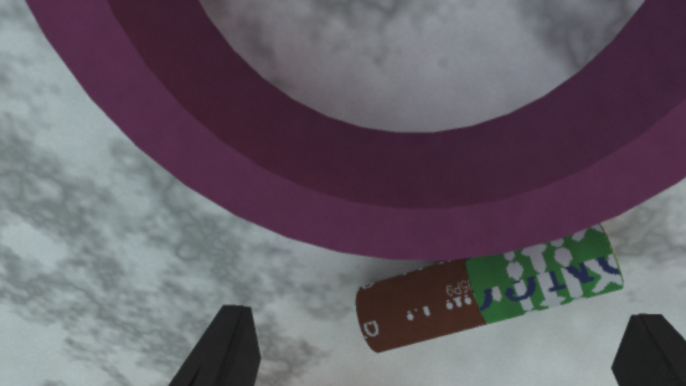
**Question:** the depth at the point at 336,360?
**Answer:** Around 12.8 cm

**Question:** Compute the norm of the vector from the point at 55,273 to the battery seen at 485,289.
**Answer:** Around 9.7 cm

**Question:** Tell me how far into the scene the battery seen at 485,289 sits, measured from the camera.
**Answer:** Around 9.4 cm

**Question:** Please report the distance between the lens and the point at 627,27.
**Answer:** Around 7.6 cm

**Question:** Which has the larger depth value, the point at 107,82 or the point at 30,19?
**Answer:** The point at 30,19

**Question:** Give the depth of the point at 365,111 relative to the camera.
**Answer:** Around 9.0 cm

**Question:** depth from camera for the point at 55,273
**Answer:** Around 12.0 cm

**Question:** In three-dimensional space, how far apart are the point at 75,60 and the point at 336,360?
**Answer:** Around 9.3 cm

